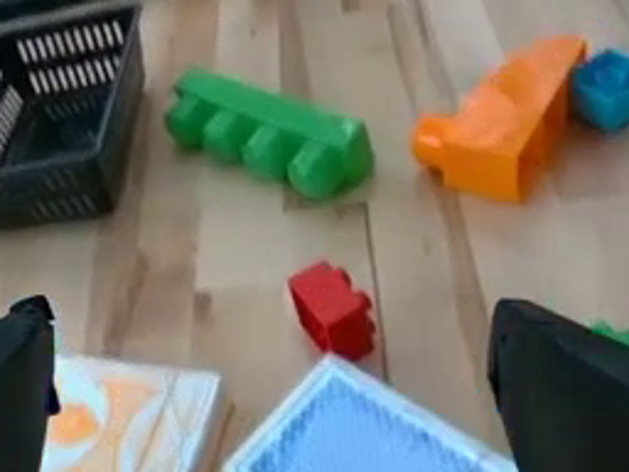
- the orange brick at column 507, row 124 distance from lens: 38.3 centimeters.
- the point at column 315, row 119 distance from lens: 40.9 centimeters.
- the point at column 423, row 156 distance from lens: 40.1 centimeters.
- the point at column 109, row 25 distance from lens: 49.9 centimeters.
- the point at column 151, row 397 distance from lens: 32.4 centimeters.
- the point at column 416, row 313 distance from lens: 35.5 centimeters.
- the point at column 65, row 217 depth estimate: 43.4 centimeters.
